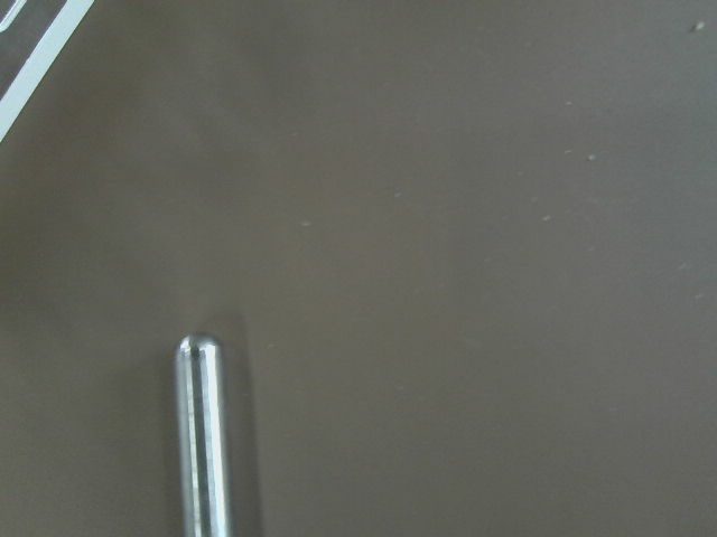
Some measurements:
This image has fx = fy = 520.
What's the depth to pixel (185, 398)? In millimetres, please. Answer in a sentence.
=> The distance between the lens and pixel (185, 398) is 258 mm.
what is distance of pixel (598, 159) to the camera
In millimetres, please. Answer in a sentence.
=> The picture puts pixel (598, 159) at a depth of 276 mm.
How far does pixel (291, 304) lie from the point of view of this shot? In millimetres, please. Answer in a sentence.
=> The camera is separated from pixel (291, 304) by 271 mm.
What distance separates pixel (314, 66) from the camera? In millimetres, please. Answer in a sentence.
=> The depth of pixel (314, 66) is 279 mm.
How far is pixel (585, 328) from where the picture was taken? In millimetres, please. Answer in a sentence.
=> The distance between the lens and pixel (585, 328) is 270 mm.
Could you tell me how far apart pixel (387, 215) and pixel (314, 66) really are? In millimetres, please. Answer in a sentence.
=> Pixel (387, 215) and pixel (314, 66) are 89 mm apart.
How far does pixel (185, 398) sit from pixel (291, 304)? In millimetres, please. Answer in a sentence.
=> A straight line from pixel (291, 304) to pixel (185, 398) would be 70 mm long.
